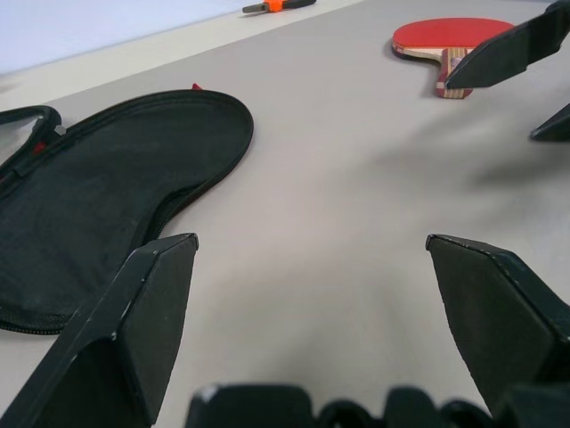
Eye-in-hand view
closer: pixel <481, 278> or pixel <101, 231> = pixel <481, 278>
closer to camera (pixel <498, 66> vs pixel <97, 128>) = pixel <498, 66>
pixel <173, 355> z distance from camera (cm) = 8
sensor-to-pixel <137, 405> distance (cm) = 6
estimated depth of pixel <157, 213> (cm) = 24
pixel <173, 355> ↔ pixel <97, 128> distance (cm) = 35
